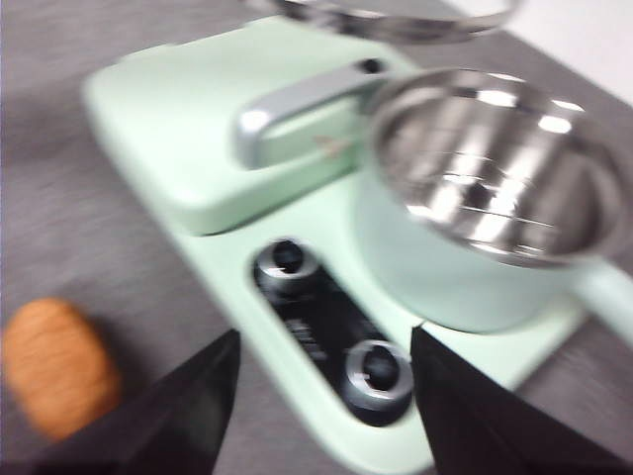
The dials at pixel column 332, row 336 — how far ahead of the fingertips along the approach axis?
12.4 cm
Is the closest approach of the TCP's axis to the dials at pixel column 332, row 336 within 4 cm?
No
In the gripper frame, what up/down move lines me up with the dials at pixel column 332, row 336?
Down by 8.2 cm
